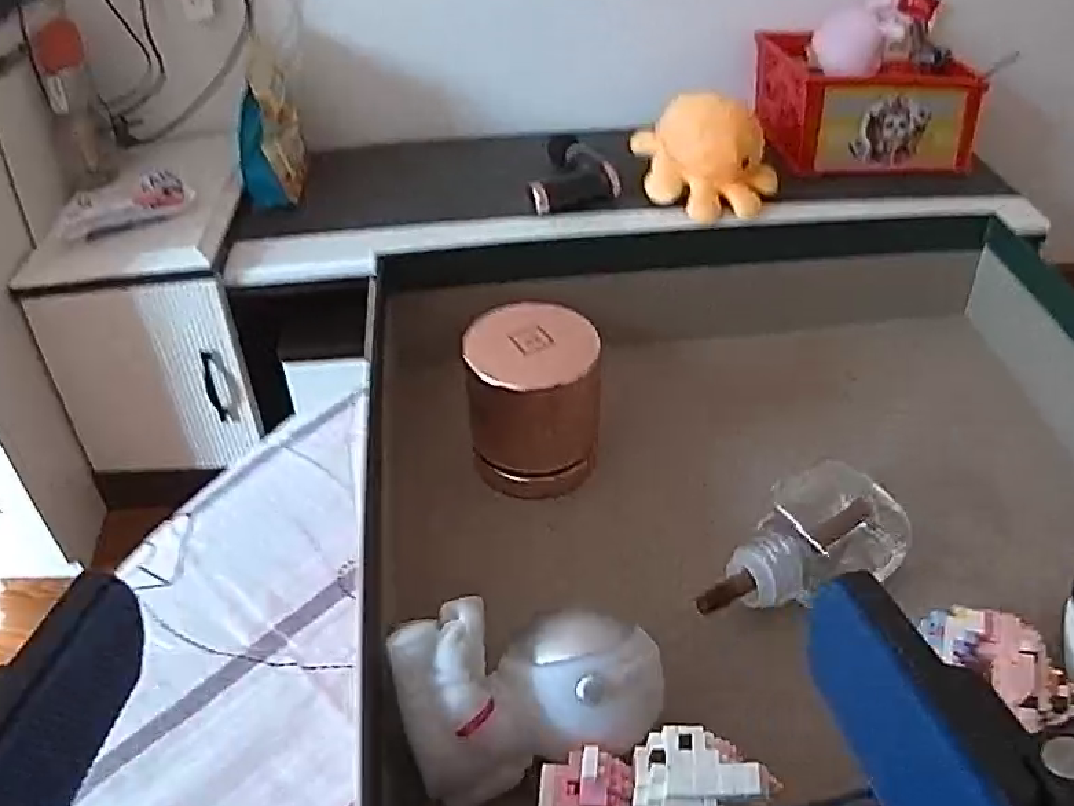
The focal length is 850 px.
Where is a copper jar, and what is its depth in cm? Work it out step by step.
Position in the image: (530, 356)
Endpoints: (531, 303), (531, 497)
Span in pixels = 497 - 303 = 194 px
Actual span ≈ 6.8 cm
Depth = focal length × actual span / span in pixels = 850 × 6.8 / 194 = 29.8 cm
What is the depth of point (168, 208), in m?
1.100
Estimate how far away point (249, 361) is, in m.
1.140
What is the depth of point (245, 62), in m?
1.143
